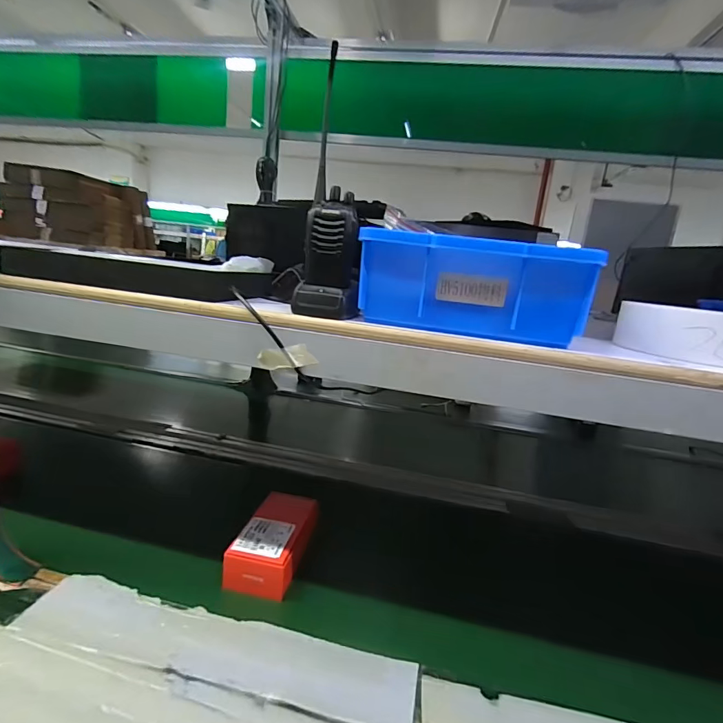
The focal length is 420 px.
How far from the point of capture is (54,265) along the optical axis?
54.3 cm

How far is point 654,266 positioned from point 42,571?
133.3 centimetres

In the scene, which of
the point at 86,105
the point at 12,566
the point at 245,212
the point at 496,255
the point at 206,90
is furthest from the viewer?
the point at 86,105

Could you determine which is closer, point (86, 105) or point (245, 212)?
point (245, 212)

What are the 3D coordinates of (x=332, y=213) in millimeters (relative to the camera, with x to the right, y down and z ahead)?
(-31, -159, 445)

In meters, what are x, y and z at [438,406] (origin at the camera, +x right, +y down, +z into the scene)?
(0.282, 0.166, 1.527)

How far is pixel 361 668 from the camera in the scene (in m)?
0.498

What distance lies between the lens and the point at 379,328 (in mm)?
439

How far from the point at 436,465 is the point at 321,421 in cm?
51.2

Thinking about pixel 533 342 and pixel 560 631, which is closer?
pixel 533 342

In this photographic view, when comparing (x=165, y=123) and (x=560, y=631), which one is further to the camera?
(x=165, y=123)

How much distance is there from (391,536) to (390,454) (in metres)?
0.704

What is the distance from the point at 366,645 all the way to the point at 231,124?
157.5cm

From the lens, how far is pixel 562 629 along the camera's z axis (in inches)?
27.40

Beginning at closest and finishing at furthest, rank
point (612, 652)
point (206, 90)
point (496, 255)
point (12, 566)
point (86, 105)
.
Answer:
point (496, 255) → point (12, 566) → point (612, 652) → point (206, 90) → point (86, 105)

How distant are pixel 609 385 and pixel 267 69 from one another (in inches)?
56.37

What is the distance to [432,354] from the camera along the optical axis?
42.1cm

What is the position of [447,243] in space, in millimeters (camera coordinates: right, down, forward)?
(86, -117, 411)

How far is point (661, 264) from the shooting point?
3.205ft

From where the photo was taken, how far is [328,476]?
3.104 feet

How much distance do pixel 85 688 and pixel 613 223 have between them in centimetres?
259.9

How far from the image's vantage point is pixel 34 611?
52.3 centimetres

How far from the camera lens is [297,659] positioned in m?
0.497
